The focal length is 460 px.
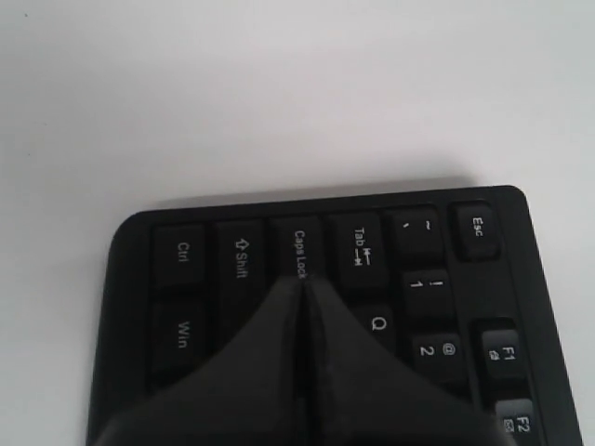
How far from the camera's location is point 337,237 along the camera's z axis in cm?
14.3

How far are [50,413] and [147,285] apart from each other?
52 mm

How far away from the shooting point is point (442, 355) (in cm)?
13.2

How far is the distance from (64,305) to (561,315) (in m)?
0.17

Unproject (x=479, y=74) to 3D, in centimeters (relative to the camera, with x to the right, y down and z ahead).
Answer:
(7.3, -5.2, 18.5)

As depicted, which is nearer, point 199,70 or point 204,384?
point 204,384

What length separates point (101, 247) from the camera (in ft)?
0.53

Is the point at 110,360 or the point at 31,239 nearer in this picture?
the point at 110,360

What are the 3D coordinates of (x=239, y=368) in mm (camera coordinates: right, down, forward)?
(-9, 25, 71)

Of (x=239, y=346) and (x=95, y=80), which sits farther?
(x=95, y=80)

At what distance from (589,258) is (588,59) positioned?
0.08m

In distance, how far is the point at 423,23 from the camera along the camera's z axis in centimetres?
19.2

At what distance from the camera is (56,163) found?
17.0cm

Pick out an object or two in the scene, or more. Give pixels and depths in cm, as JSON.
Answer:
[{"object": "keyboard", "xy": [181, 254], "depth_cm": 14.2}]

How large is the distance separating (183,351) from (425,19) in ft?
0.52

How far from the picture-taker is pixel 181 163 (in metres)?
0.17

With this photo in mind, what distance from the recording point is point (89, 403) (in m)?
0.14

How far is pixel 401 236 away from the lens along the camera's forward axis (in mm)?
143
